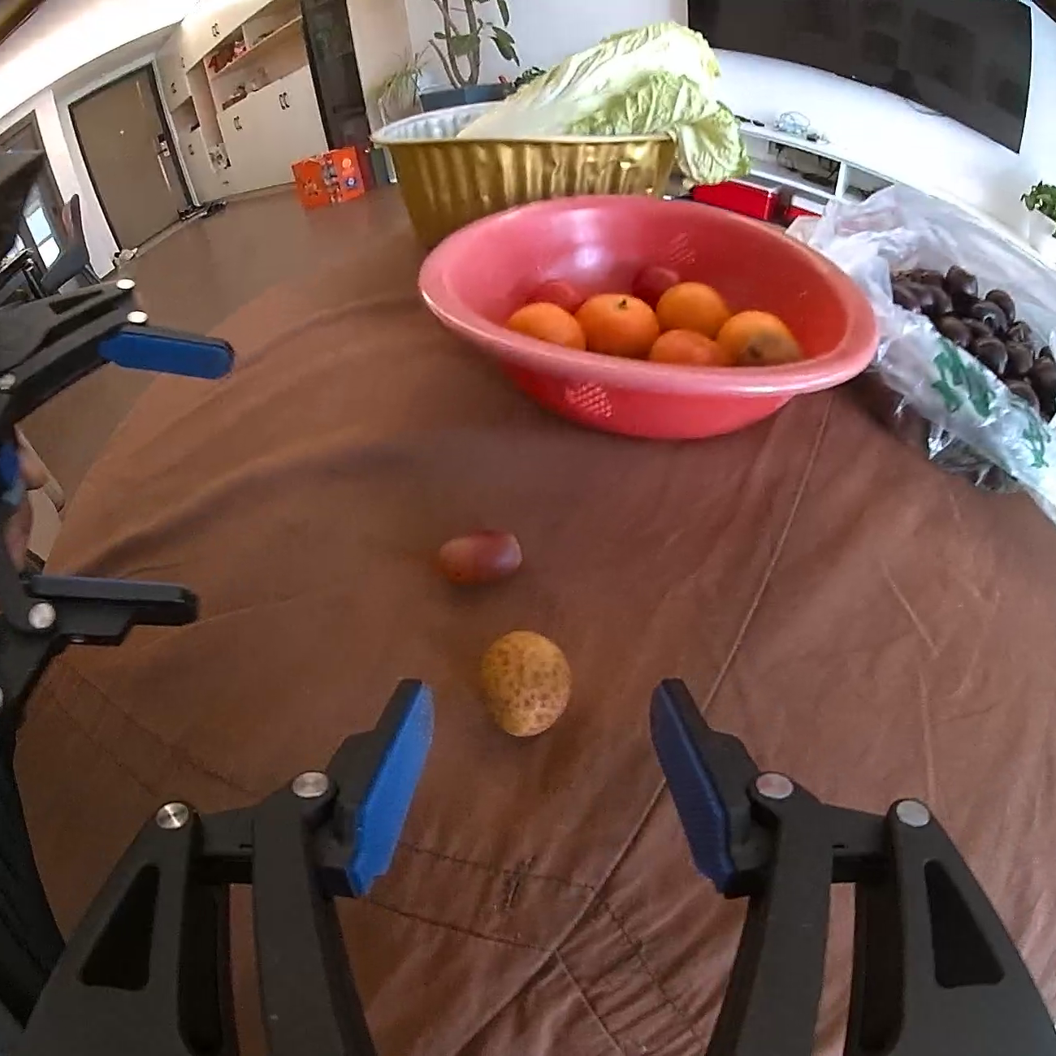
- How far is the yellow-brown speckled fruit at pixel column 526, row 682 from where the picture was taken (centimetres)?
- The camera is 12 cm from the yellow-brown speckled fruit at pixel column 526, row 682.
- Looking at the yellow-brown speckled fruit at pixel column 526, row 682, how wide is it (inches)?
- Somewhere near 1 in.
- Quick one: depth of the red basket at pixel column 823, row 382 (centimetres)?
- About 13 cm.
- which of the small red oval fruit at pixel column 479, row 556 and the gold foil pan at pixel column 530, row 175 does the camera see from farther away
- The gold foil pan is the more distant one.
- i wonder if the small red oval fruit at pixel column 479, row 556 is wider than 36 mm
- No
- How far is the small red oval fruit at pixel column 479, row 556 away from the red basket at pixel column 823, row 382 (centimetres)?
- Roughly 12 cm in a straight line.
